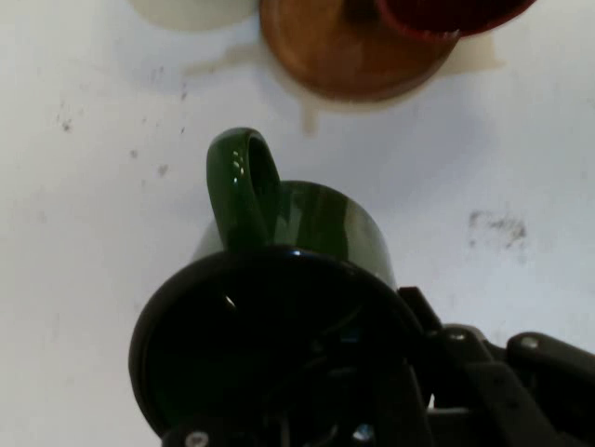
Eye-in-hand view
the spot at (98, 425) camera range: 372 millimetres
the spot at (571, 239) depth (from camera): 347 millimetres
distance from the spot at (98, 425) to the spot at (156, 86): 245 millimetres
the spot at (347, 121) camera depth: 396 millimetres
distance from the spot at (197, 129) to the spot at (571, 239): 263 millimetres
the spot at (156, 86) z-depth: 431 millimetres
